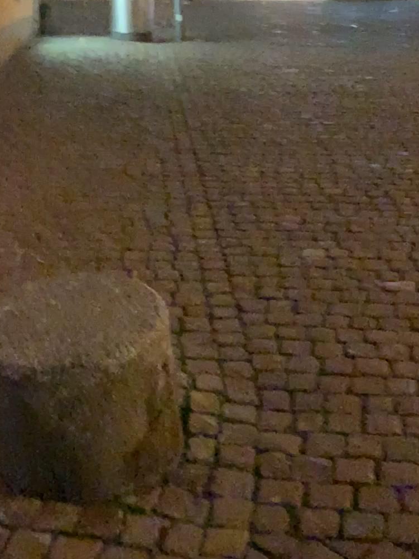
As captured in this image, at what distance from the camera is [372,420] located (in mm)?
2397

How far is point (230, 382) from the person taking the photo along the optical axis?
8.54 feet

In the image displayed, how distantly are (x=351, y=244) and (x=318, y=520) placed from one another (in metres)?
1.87

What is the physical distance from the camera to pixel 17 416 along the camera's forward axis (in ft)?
6.52

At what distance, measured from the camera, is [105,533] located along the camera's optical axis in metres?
1.96

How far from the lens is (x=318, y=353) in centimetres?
277

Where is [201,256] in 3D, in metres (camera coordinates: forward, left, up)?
(3.58, 0.03, 0.09)

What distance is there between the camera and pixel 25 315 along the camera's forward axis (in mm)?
2114

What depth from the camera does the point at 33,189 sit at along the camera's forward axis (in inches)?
173

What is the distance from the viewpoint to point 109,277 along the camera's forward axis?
7.62 ft

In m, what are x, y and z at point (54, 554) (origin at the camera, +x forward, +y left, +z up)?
(1.89, 0.34, -0.60)

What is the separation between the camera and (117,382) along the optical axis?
1.97 m

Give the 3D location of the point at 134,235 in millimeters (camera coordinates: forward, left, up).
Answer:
(3799, 324, 187)
